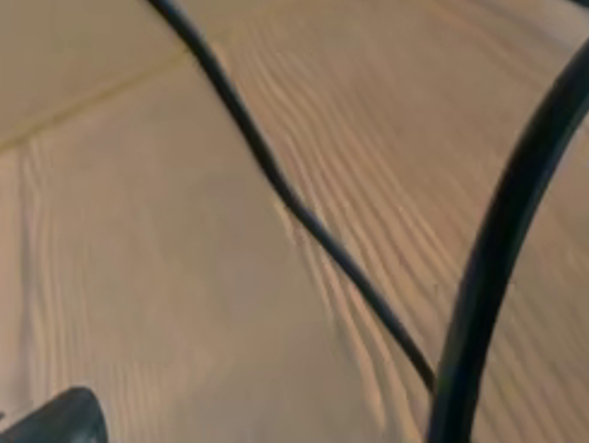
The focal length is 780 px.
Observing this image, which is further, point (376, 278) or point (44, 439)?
point (376, 278)

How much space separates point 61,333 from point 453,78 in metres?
0.327

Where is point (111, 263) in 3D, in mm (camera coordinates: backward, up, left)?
(-579, -29, 127)

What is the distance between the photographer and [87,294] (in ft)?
1.860

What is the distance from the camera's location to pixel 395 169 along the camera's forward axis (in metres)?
0.525

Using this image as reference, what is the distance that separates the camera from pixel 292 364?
452 millimetres

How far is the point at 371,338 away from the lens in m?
0.442

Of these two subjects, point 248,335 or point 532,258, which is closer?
point 532,258

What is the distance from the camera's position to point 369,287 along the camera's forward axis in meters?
0.464

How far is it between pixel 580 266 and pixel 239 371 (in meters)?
0.204

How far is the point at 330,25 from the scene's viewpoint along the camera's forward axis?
682 millimetres

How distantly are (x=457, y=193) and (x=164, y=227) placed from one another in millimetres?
219

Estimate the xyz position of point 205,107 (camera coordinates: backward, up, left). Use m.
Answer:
(-0.669, 0.097, 0.073)

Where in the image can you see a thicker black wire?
(469, 345)

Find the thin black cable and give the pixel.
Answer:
[316,237]

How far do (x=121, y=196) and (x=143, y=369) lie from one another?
179 mm

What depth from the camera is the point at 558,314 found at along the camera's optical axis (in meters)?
0.401

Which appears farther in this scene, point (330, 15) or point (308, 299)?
point (330, 15)

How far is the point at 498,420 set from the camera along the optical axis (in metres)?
0.377
